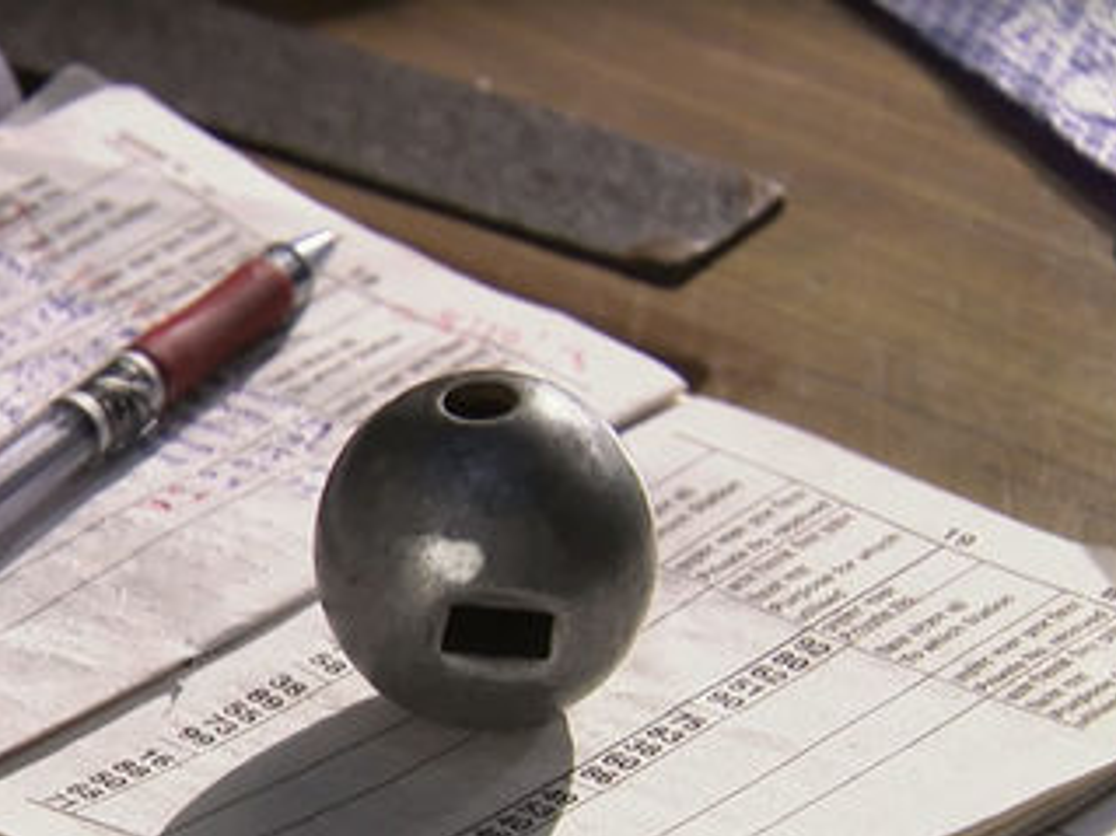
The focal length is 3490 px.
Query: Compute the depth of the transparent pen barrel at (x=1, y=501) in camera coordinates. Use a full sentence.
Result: Relative to the camera, the transparent pen barrel at (x=1, y=501) sits at a depth of 49.7 centimeters.
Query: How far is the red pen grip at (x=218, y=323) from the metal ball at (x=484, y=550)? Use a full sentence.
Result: The straight-line distance between the red pen grip at (x=218, y=323) and the metal ball at (x=484, y=550) is 11.6 centimeters.
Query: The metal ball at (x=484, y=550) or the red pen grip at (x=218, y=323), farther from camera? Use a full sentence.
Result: Of the metal ball at (x=484, y=550) and the red pen grip at (x=218, y=323), the one with the larger depth is the red pen grip.
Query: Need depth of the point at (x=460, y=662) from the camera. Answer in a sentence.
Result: The distance between the camera and the point at (x=460, y=662) comes out to 44.6 centimeters.
